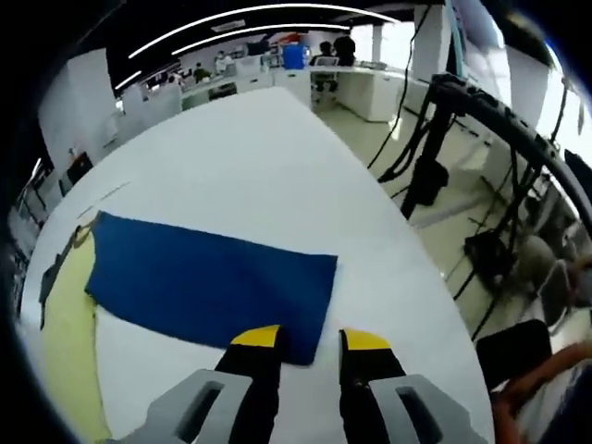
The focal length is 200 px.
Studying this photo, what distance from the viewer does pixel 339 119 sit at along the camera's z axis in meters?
2.326

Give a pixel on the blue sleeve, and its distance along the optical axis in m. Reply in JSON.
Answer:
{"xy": [208, 282], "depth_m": 0.154}

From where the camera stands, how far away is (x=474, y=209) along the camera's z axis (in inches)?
49.38

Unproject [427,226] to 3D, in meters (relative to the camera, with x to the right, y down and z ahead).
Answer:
(0.841, -0.082, 1.177)

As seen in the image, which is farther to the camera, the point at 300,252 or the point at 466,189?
the point at 466,189

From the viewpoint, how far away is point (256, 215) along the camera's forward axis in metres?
0.205

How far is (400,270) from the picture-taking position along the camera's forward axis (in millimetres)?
157

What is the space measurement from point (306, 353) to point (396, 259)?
0.363 feet

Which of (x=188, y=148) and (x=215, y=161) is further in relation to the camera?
(x=188, y=148)

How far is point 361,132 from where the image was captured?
204.2 centimetres

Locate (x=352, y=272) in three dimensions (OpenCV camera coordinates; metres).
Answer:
(0.039, 0.029, 0.159)

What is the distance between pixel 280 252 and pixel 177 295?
10.6 centimetres

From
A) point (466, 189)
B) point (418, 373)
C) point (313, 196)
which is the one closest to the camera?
point (418, 373)

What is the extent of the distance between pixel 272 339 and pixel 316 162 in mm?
237

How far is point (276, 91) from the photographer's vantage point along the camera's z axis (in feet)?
2.113

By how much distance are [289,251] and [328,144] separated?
0.214 metres

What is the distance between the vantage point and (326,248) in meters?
0.175

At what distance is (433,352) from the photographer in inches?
4.31
